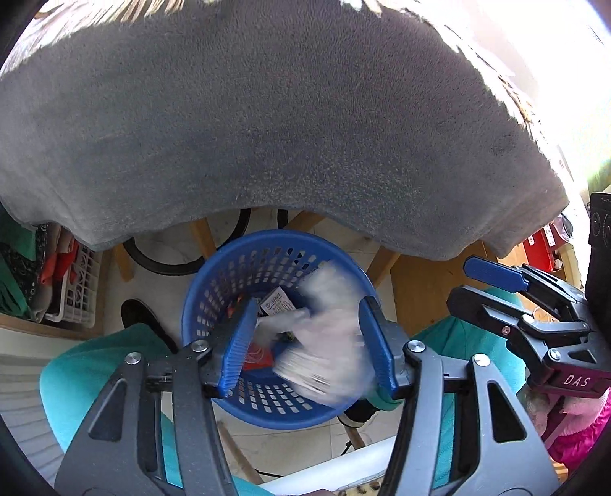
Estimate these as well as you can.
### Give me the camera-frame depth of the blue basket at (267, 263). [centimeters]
36.8 cm

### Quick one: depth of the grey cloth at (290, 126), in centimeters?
12.6 cm

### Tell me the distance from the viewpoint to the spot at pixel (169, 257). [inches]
20.5 in

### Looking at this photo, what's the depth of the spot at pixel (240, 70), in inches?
3.2 in

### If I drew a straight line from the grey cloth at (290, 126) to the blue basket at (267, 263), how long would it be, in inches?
10.5 in

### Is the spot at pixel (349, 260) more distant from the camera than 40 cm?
no

